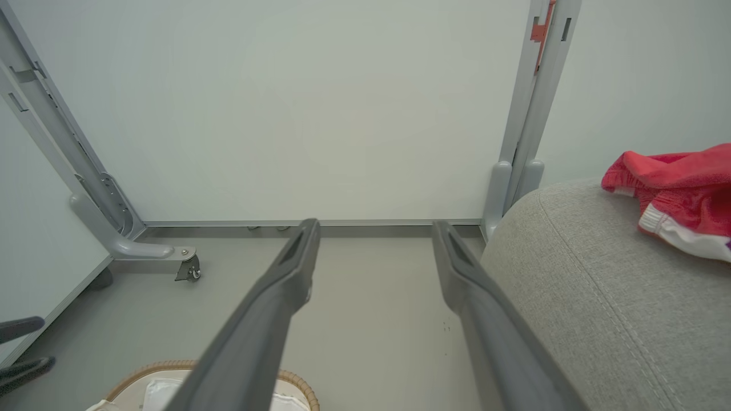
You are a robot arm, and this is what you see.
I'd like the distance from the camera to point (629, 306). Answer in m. About 0.208 meters.
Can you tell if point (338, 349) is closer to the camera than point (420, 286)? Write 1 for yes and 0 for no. 1
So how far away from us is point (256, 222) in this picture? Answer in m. That's 0.748 meters.
